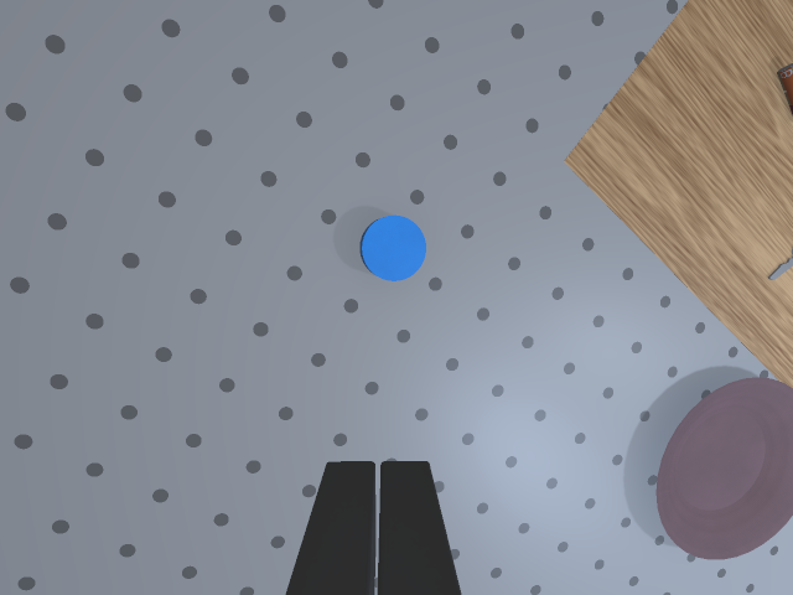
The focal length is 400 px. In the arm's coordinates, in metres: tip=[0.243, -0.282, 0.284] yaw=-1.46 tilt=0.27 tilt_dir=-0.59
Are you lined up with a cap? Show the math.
Cap: at (393, 248)
Where the gripper would land: (331, 303)
Offset right in the picture ≈ 0.045 m
Offset up in the picture ≈ 0.043 m
Picture right, in the arm's axes = (cos(yaw), sin(yaw)) = (cos(-1.46), sin(-1.46)) = (0.111, -0.994)
Picture up, in the arm's axes = (-sin(yaw), cos(yaw)) = (0.994, 0.111)
Move = offset right · picture right + offset up · picture up = 0.045 · (0.111, -0.994) + 0.043 · (0.994, 0.111) = (0.048, -0.040) m
Goal = tip + move = (0.243, -0.282) + (0.048, -0.040) = (0.291, -0.322) m
Length of the move = √(0.048² + (-0.040)²) = 0.062 m
Lined up (within 0.02 m)? 0.062 ≥ 0.02, so no
